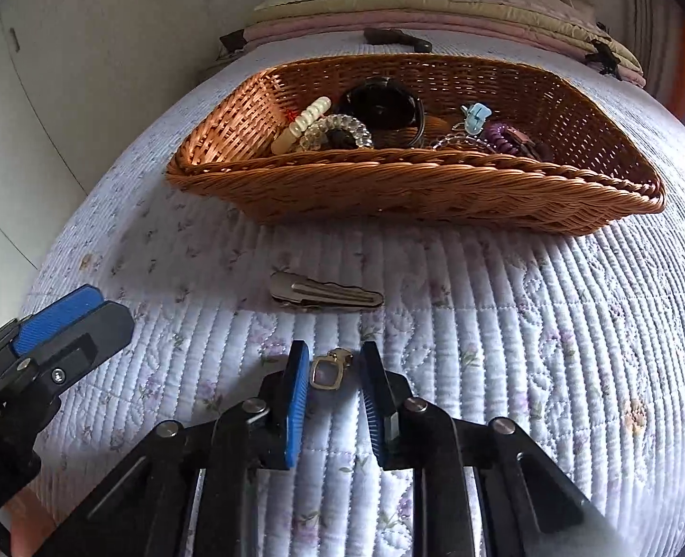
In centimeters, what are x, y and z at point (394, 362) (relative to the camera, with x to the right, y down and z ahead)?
(2.3, 3.6, 12.2)

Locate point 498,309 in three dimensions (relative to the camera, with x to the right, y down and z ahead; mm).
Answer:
(76, 15, 127)

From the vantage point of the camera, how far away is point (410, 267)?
5.79 inches

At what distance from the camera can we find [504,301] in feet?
0.421

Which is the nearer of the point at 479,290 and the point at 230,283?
the point at 479,290

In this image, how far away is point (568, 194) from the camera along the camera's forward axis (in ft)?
0.306

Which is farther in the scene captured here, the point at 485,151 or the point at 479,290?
the point at 485,151

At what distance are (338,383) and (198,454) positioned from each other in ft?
0.225

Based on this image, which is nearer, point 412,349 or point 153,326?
point 412,349

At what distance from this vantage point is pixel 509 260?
141 millimetres

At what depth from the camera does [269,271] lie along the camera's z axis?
0.158 m

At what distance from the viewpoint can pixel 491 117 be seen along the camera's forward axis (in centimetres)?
21.0

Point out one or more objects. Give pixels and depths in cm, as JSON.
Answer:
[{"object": "wicker basket", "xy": [411, 187], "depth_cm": 11.4}, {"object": "small gold square pendant", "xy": [328, 372], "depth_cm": 12.3}, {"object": "silver hair clip", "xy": [324, 292], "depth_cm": 13.9}]

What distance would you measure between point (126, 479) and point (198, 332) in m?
0.103

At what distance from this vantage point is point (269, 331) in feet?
0.451

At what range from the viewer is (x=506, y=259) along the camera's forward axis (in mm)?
142

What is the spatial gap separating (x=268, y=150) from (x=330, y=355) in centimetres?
16.4

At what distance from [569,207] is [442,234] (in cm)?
7.5
